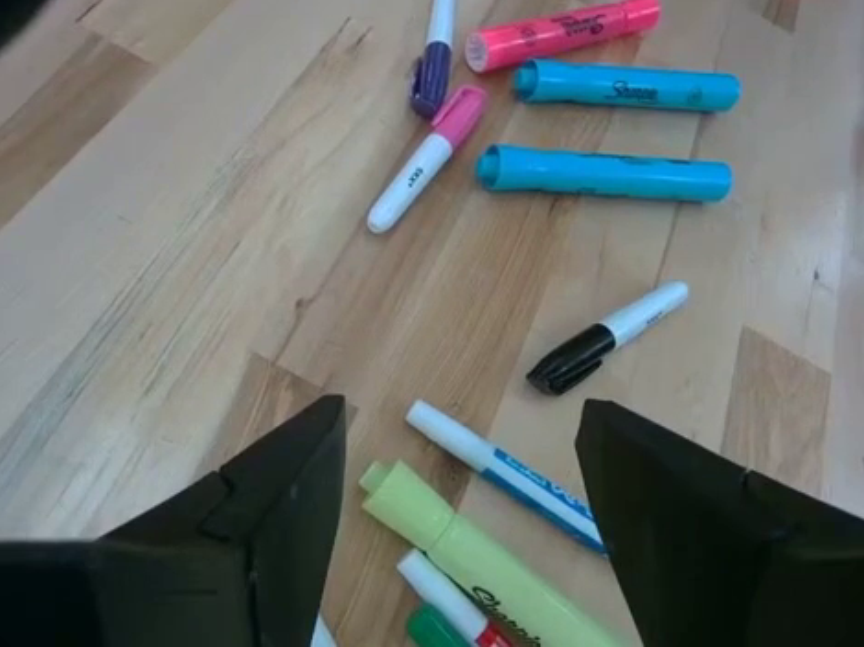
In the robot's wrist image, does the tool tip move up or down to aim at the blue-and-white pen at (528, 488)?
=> down
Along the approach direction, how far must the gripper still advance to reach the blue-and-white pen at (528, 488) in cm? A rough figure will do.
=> 7
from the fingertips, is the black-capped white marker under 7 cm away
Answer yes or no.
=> no
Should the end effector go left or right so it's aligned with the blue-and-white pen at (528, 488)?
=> right
